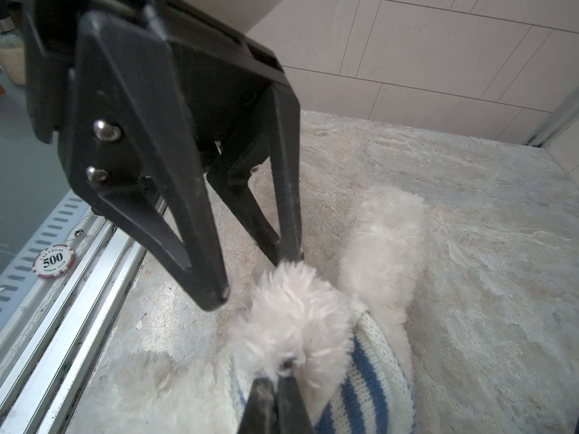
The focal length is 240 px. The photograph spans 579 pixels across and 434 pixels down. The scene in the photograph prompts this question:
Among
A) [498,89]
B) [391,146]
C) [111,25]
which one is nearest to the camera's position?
[111,25]

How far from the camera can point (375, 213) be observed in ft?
0.572

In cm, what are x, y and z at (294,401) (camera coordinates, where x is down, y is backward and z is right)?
(5.0, -6.8, 0.1)

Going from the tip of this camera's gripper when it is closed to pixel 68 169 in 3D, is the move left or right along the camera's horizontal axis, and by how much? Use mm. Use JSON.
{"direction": "left", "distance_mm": 73}

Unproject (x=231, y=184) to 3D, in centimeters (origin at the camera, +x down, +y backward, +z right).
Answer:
(-1.7, -14.2, -3.5)

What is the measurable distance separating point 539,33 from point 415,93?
0.632ft

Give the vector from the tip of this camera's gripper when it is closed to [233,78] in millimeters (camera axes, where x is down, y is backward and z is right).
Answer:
(-108, -10, -14)

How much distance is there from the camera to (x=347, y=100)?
601 millimetres

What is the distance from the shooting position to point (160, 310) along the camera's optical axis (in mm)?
248

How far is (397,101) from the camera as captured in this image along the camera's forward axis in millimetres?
599

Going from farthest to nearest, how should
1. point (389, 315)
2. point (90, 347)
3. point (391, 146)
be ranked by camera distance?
point (391, 146)
point (90, 347)
point (389, 315)

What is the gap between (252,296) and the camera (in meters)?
0.085

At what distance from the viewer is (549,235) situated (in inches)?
16.63

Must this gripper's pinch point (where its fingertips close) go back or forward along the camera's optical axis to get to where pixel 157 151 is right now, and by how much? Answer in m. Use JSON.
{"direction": "back", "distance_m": 0.026}

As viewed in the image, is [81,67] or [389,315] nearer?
[81,67]

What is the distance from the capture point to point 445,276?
1.114 feet

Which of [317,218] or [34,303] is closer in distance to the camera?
[34,303]

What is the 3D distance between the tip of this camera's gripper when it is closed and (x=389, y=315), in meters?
0.087

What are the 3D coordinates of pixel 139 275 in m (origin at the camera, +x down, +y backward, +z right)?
(0.064, -0.268, -0.176)

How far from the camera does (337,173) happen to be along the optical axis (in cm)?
43.2

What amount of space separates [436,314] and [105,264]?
398mm

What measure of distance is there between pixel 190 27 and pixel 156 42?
0.069 feet

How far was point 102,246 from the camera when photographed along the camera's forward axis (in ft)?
0.928

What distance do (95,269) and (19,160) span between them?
0.236 meters

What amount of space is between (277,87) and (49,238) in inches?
13.21

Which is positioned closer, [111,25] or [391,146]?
[111,25]

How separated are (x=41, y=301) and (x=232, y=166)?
270mm
